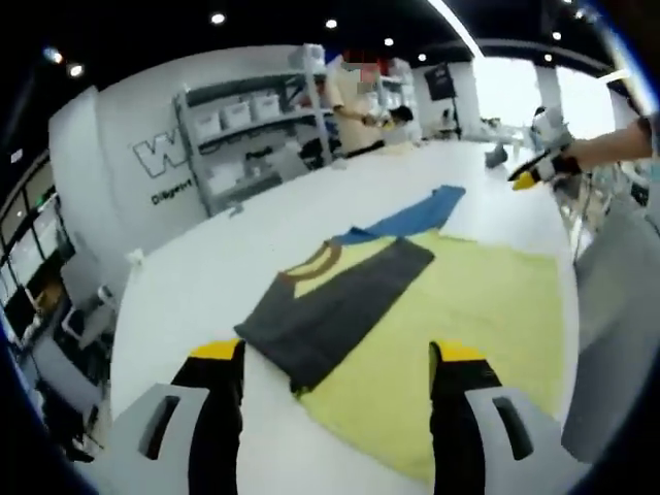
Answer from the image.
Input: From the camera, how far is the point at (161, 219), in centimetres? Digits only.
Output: 189.1
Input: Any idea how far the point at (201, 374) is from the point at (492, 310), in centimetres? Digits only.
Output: 29.9
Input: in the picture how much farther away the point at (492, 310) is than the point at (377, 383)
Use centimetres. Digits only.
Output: 3.2
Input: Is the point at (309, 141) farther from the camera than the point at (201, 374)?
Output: yes
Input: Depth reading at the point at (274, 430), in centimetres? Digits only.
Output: 15.4
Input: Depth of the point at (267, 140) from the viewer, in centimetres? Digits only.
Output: 258.7
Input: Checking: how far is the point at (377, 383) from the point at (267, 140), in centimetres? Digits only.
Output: 300.5
